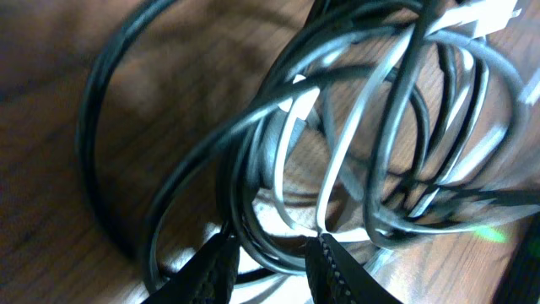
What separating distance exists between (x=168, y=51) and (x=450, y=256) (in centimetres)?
25.3

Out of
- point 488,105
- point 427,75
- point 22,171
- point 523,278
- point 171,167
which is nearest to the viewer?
point 22,171

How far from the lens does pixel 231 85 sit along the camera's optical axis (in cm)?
10.2

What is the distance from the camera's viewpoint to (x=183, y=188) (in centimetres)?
9.6

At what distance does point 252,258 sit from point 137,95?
0.244 ft

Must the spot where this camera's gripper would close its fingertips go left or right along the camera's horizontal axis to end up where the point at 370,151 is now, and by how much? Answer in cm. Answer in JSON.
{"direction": "right", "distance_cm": 5.2}

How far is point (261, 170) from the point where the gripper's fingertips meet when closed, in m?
0.029

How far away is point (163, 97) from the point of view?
0.294 ft

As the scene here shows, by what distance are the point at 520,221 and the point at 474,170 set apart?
0.137m

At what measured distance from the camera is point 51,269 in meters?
0.079

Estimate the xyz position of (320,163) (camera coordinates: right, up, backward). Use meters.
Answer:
(0.023, -0.005, -0.130)

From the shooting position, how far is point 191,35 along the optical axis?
9.2 centimetres

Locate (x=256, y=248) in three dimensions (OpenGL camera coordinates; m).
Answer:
(-0.006, -0.038, -0.109)

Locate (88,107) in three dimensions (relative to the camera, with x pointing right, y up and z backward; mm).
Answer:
(-53, 13, -79)

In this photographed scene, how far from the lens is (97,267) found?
85 millimetres

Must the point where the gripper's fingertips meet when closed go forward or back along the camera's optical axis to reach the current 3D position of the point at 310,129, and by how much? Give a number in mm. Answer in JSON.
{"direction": "forward", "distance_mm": 28}

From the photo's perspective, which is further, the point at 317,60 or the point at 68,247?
the point at 317,60

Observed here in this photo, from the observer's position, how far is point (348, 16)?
104 millimetres

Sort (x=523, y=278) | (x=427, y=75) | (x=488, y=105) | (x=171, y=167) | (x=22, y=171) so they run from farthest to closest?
(x=523, y=278) > (x=488, y=105) > (x=427, y=75) > (x=171, y=167) > (x=22, y=171)

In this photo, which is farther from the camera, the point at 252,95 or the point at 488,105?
the point at 488,105

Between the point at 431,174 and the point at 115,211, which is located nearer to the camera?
the point at 115,211

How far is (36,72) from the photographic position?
0.236 feet

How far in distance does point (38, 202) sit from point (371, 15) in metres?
0.129

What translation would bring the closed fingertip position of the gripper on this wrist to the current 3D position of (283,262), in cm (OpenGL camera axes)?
(0.6, -1.3, -2.2)

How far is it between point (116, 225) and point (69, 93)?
0.042m

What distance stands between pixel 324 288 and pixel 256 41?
3.42 inches

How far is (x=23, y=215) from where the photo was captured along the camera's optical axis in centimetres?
7.4
